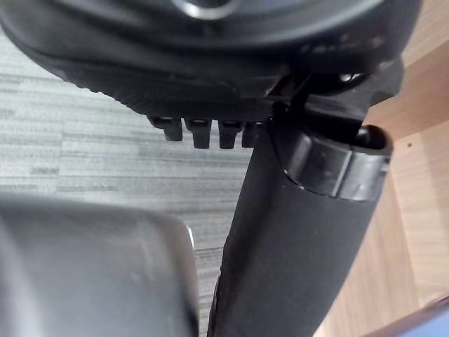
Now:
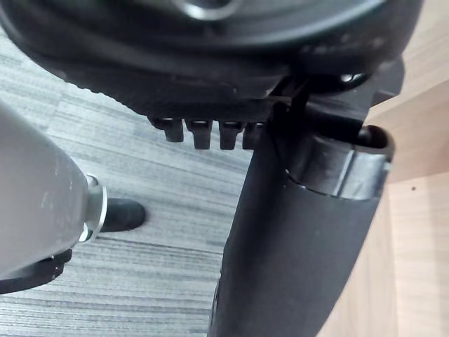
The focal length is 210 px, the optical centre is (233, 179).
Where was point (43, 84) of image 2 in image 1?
[41, 128]
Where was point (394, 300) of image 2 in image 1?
[406, 249]
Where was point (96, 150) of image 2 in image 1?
[110, 179]
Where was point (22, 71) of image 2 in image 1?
[16, 120]
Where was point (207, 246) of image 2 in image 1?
hidden
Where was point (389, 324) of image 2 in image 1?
[405, 271]
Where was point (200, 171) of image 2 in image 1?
[208, 175]
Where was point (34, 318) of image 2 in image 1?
out of view
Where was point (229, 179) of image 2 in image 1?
[237, 175]
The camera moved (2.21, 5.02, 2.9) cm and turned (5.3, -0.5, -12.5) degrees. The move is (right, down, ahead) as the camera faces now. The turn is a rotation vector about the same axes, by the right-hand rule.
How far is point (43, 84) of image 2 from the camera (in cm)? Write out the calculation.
In image 1: (41, 128)
Lens distortion: small
With the camera's turn undone = (41, 128) rotated by (-5.3, 0.5, 12.5) degrees = (62, 110)
Shift in y = 110 − 84 = 26 px
Pixels from centre = 110 − 179 = -69 px
Depth = (focal length × move down − pixels from centre × move ahead) ÷ shift = (210 × 5.02 − (-69) × 2.9) ÷ 26 = (1054.2 − (-200.1)) ÷ 26 = 1254.3 ÷ 26 = 48.2 cm
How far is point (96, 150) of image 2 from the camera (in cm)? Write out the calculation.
In image 1: (110, 179)
Lens distortion: small
With the camera's turn undone = (110, 179) rotated by (-5.3, 0.5, 12.5) degrees = (113, 172)
Shift in y = 172 − 150 = 22 px
Pixels from centre = 172 − 179 = -7 px
Depth = (focal length × move down − pixels from centre × move ahead) ÷ shift = (210 × 5.02 − (-7) × 2.9) ÷ 22 = (1054.2 − (-20.3)) ÷ 22 = 1074.5 ÷ 22 = 48.8 cm
